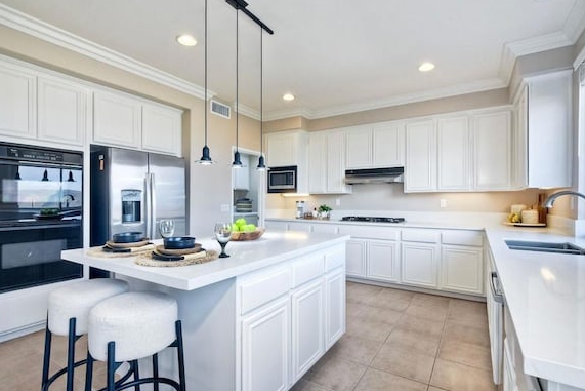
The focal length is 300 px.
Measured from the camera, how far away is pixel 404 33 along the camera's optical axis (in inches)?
106

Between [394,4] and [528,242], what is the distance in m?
2.12

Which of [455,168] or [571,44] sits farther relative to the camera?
[455,168]

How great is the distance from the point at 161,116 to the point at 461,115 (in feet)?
12.7

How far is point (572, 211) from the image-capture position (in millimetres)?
2631

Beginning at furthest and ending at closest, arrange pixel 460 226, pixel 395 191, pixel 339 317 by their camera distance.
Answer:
pixel 395 191 → pixel 460 226 → pixel 339 317

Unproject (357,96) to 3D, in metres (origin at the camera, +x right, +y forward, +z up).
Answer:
(0.94, 4.35, 1.43)

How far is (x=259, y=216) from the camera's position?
16.9 ft

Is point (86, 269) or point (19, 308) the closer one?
point (19, 308)

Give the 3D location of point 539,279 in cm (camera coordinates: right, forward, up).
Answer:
(97, 116, -33)

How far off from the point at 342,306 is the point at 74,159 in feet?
9.49

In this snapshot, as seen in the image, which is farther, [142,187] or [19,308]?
[142,187]

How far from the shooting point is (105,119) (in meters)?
3.19

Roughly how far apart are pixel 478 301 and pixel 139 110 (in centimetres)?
463

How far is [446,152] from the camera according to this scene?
157 inches

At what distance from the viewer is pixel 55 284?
2.82 m

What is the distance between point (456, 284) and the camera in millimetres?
3579

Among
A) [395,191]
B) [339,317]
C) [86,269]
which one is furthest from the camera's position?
[395,191]

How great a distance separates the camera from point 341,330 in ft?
8.12

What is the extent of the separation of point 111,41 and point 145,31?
0.45m

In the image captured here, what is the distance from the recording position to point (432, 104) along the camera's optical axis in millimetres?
4104

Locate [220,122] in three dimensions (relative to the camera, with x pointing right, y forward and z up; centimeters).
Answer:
(-107, 444, 108)

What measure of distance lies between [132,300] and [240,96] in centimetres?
365
